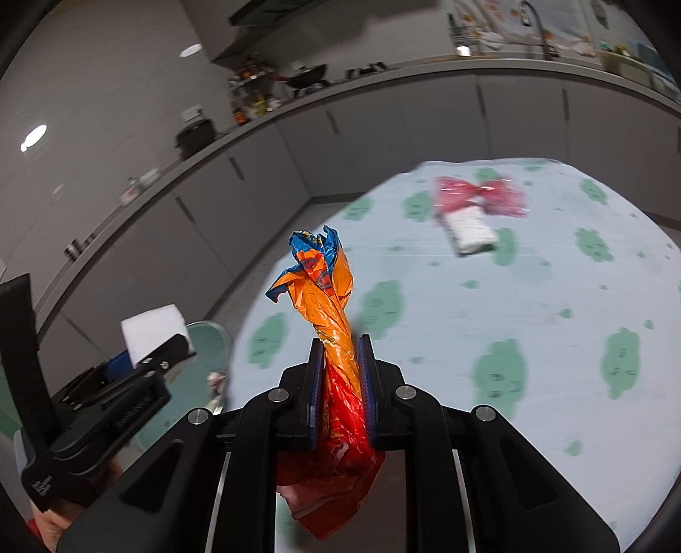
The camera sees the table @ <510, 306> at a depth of 0.20 metres.
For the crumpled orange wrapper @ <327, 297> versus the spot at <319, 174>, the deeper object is the spot at <319, 174>.
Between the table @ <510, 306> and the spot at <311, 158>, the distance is 1.62 metres.
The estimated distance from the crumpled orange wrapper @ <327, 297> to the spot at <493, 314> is 0.16 metres.
